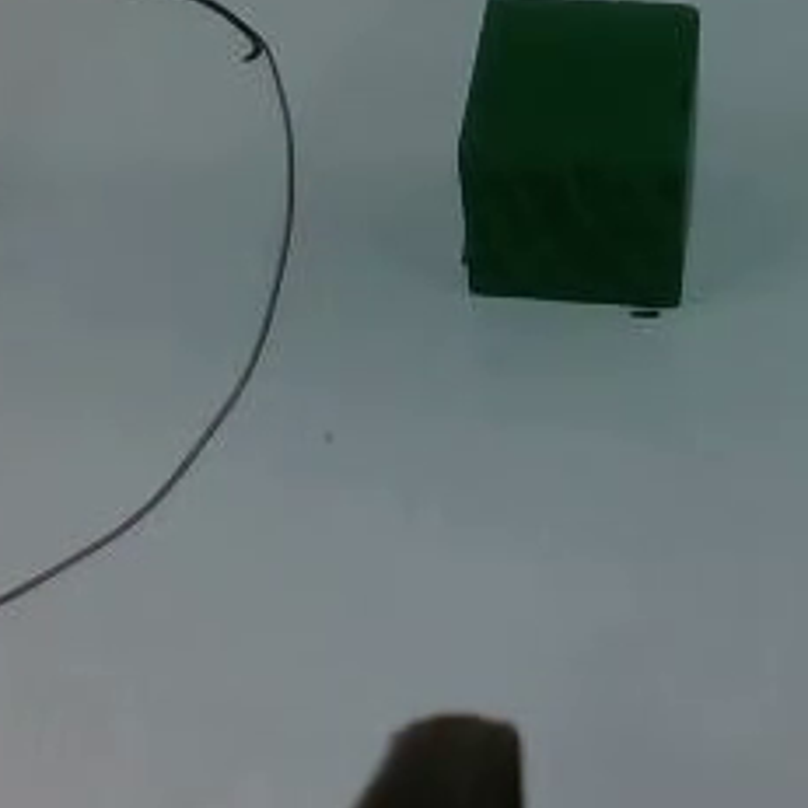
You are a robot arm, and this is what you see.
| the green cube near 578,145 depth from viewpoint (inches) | 18 |
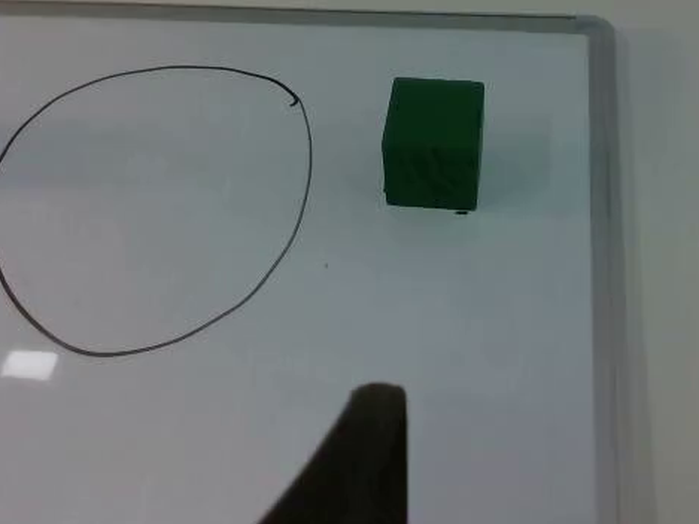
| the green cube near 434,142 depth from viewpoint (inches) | 18 |
